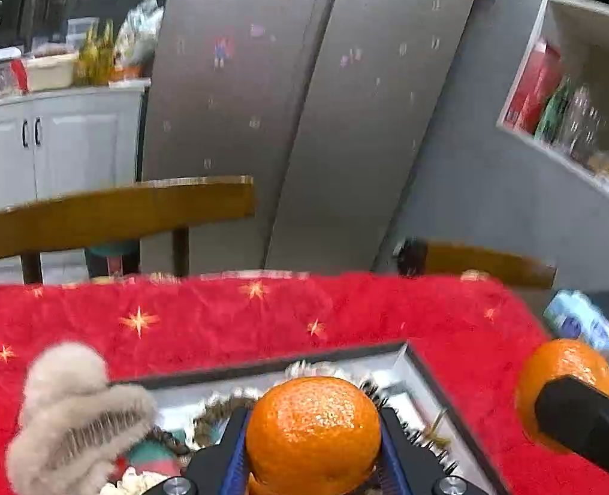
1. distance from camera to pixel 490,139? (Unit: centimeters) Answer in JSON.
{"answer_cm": 100.7}
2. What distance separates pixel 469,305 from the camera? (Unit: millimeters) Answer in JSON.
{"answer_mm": 462}
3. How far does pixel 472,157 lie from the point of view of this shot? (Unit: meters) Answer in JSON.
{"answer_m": 1.075}
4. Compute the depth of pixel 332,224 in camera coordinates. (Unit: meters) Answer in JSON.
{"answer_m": 1.294}
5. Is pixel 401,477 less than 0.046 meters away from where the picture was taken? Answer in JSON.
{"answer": false}
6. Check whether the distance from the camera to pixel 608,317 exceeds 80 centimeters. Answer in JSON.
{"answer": false}
